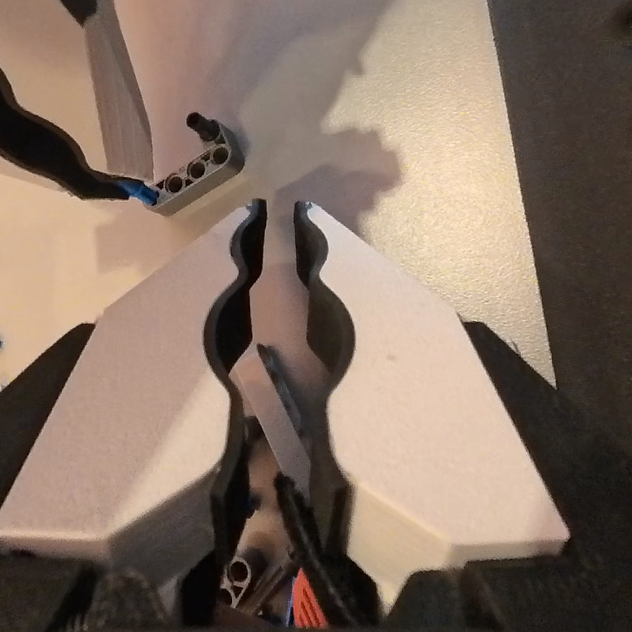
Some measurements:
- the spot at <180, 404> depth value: 8.0 cm
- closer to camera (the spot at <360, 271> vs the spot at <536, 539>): The spot at <536, 539>
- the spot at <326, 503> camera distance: 7.6 cm
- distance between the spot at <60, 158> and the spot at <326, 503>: 10.2 cm
